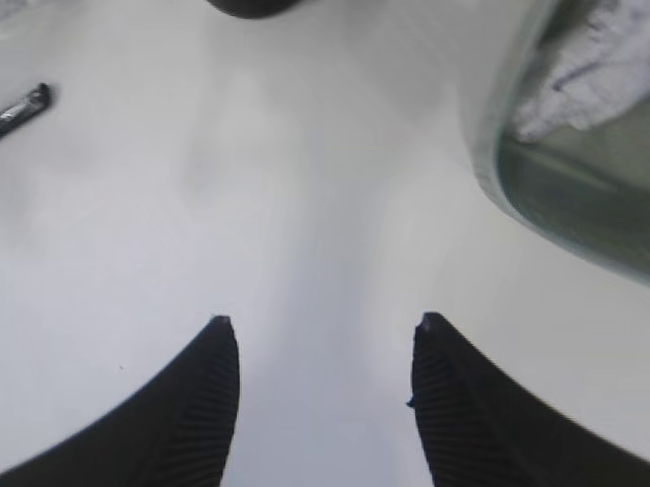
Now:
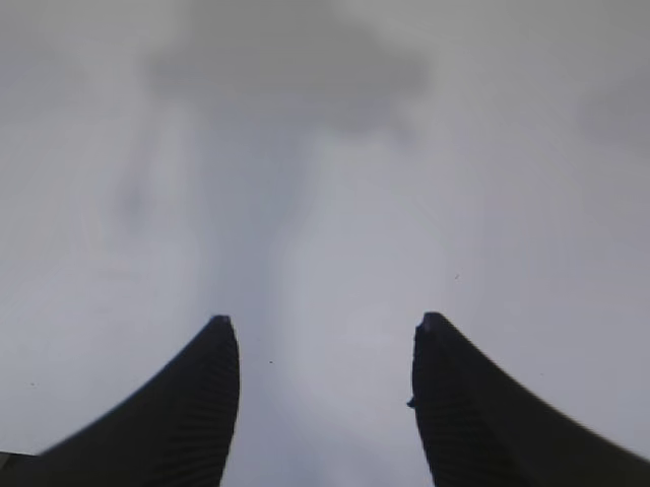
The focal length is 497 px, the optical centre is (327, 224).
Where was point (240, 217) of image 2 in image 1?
[401, 443]
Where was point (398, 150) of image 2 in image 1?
hidden
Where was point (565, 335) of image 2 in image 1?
out of view
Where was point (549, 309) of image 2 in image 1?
out of view
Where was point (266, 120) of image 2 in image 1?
hidden
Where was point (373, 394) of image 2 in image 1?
out of view
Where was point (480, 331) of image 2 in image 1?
out of view
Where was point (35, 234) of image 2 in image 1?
hidden
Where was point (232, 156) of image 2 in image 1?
hidden
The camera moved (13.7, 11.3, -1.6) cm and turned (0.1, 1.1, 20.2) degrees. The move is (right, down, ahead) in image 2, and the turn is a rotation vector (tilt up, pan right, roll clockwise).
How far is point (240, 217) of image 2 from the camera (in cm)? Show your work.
In image 1: (401, 443)
Lens distortion: small
Without the rotation = (401, 443) rotated by (-0.1, -1.1, -20.2) degrees = (462, 406)
Shift in x = 462 - 240 = 222 px
Pixels from centre = 462 - 327 = 135 px
Depth = (focal length · move right - pixels from centre · move ahead) / shift = (497 · 13.7 - 135 · (-1.6)) / 222 = (6808.9 - (-216)) / 222 = 7024.9 / 222 = 31.6 cm
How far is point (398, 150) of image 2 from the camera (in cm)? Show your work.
In image 1: hidden, so can't triangulate
Depth by eye ≈ 30.9 cm
